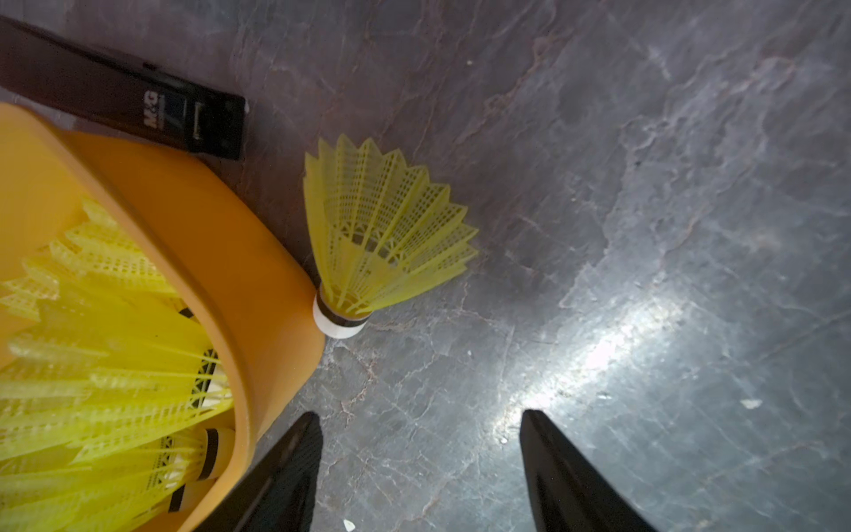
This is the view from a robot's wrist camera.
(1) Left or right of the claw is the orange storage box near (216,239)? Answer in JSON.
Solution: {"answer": "left"}
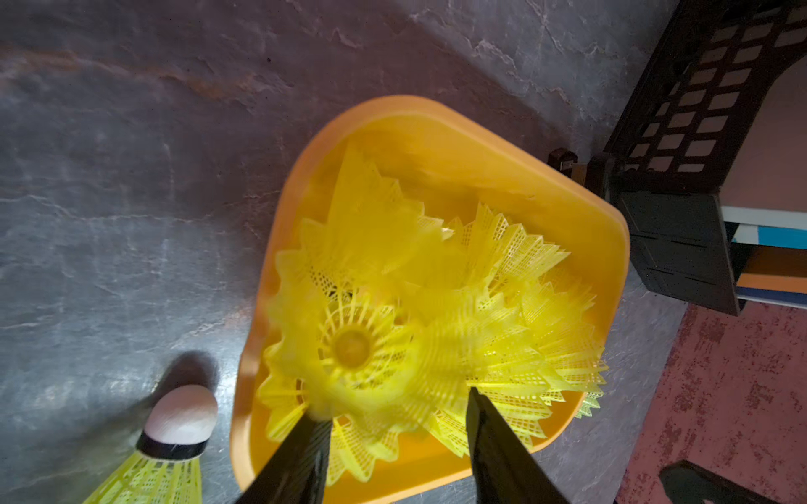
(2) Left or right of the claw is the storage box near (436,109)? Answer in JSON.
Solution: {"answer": "right"}
